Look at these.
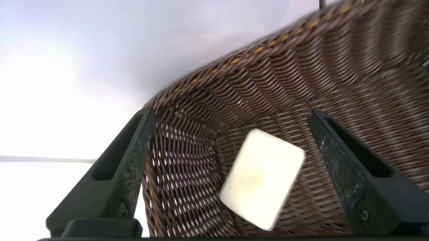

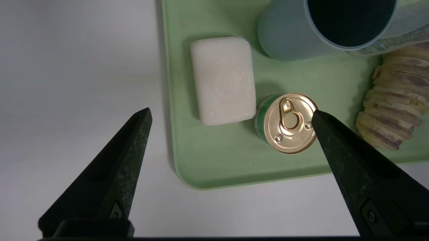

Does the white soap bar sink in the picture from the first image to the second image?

no

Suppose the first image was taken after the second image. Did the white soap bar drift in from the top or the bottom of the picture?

the top

